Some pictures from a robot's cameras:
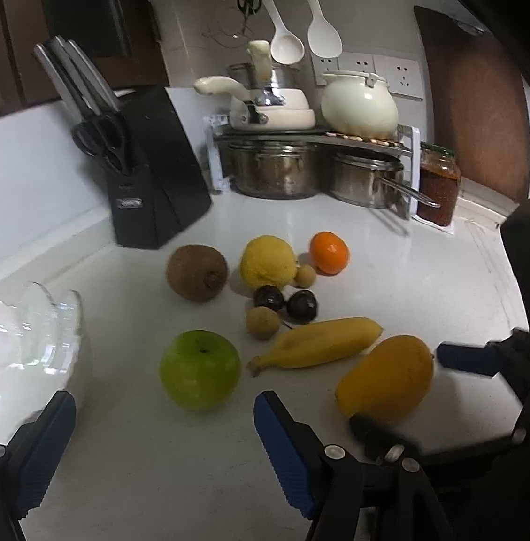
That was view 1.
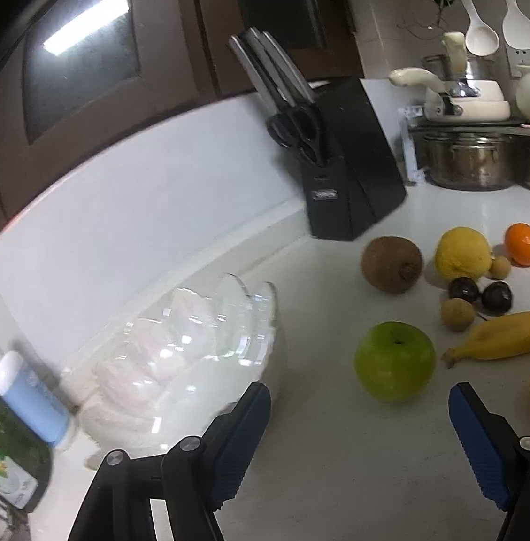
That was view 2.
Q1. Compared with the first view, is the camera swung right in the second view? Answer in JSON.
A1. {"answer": "no"}

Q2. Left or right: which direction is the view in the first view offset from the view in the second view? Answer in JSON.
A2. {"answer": "right"}

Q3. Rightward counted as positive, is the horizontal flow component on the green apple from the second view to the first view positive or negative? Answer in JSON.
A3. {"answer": "negative"}

